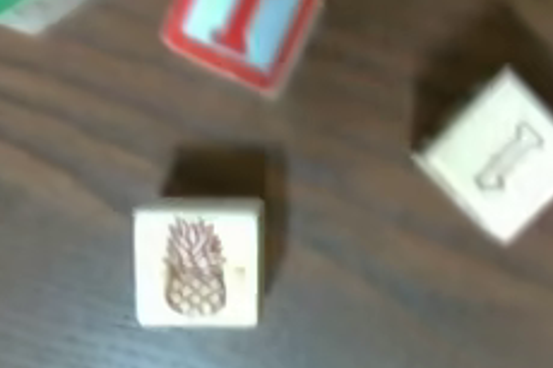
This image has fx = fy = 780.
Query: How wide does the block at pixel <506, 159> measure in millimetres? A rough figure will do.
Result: Roughly 32 millimetres.
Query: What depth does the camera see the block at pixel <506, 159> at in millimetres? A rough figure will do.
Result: Roughly 191 millimetres.
